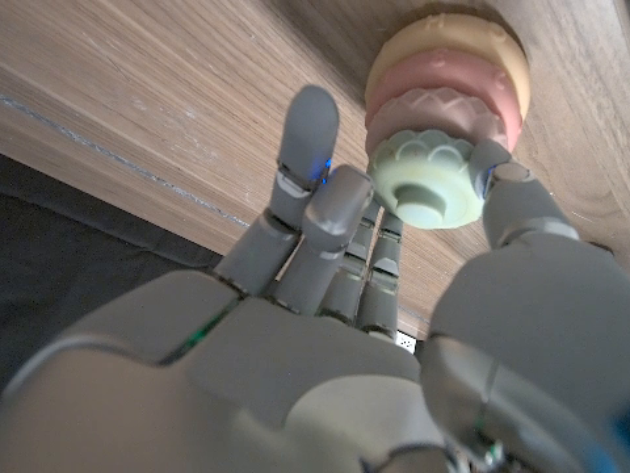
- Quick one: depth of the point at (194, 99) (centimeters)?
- 26.5 centimeters.
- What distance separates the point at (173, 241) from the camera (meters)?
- 0.678 meters.
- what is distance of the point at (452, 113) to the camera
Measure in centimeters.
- 11.6 centimeters.
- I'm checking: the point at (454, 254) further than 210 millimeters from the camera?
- Yes.
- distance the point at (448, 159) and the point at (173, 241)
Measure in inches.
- 26.2 inches.
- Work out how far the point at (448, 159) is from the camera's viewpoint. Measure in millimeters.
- 112 millimeters.
